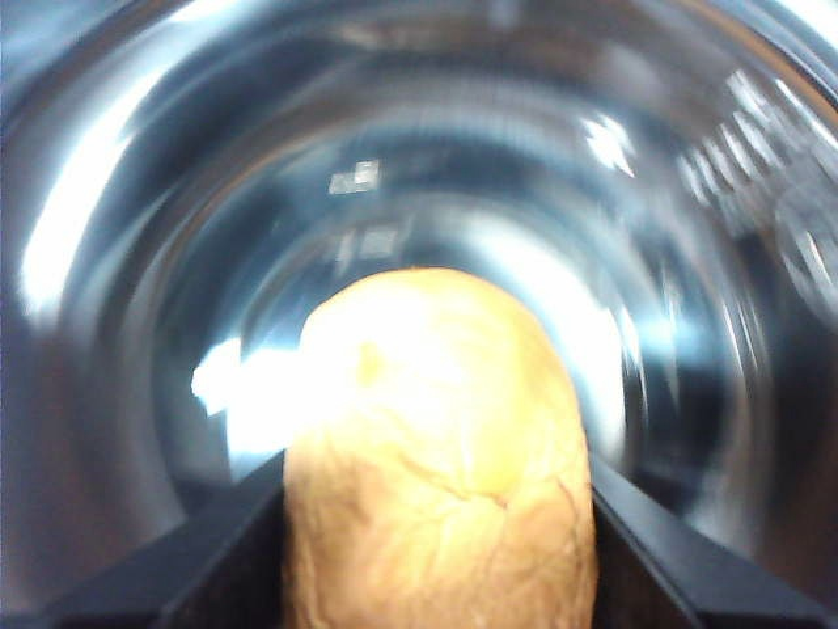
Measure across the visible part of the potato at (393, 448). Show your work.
Physical span: about 4.9 cm
Endpoints: (287, 448), (587, 448)
Apparent span = 587 - 287 = 300 px
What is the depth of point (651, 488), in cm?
18.4
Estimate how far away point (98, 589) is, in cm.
7.2
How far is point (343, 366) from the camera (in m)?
0.092
